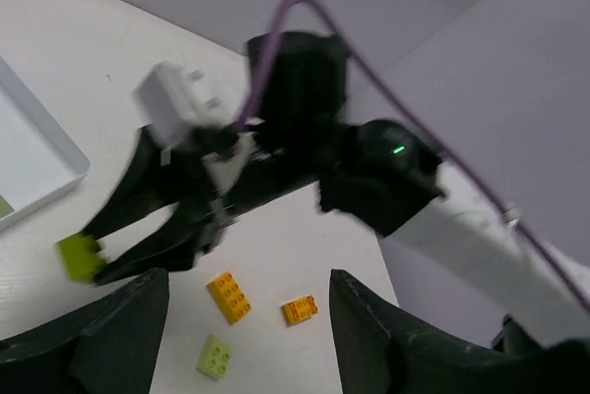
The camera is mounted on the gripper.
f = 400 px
To end up at the lime green lego at (216, 352), should the white tray at (18, 161) be nudged left or right?
=> Right.
Which way, up or down in the image, would the white tray at (18, 161) have to slide to end up at the lime green lego at (216, 352)?
=> Down.
